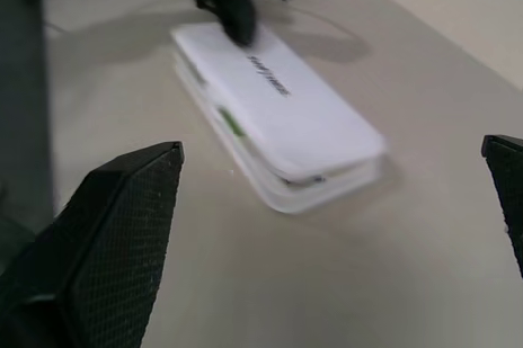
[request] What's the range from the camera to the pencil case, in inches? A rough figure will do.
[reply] roughly 12in
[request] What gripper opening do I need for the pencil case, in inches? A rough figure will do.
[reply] roughly 4in
